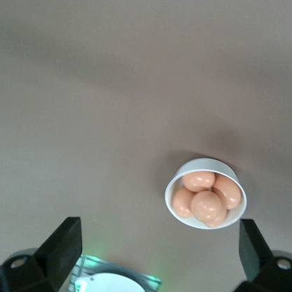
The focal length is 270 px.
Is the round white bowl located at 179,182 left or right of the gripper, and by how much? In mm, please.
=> Right by 11 millimetres
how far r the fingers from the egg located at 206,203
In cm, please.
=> 20.3 centimetres
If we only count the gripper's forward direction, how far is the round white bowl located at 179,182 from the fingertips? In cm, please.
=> 24.5 centimetres
